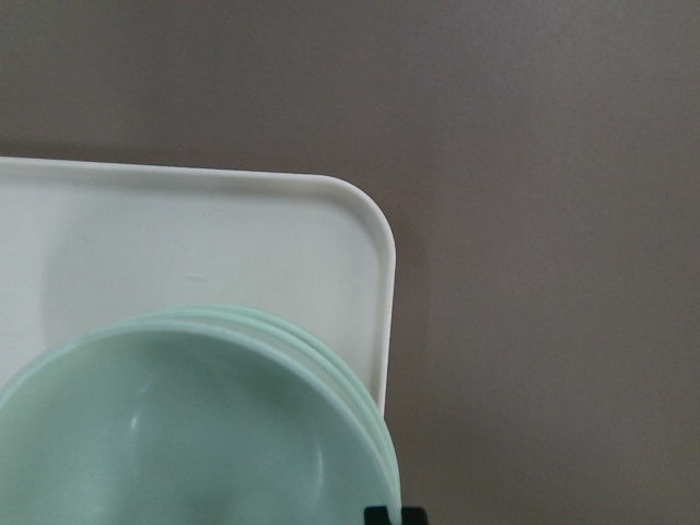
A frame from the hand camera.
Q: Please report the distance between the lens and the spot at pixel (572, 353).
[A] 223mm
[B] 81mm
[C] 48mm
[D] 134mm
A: [A]
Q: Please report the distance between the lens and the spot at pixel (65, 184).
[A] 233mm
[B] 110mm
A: [A]
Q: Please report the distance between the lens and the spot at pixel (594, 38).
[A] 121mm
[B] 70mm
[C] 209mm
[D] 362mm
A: [C]
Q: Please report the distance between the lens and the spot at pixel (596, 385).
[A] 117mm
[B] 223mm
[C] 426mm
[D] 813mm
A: [B]
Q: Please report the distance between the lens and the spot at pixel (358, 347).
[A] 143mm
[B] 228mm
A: [B]
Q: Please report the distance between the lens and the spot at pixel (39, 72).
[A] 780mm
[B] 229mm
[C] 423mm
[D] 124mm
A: [B]
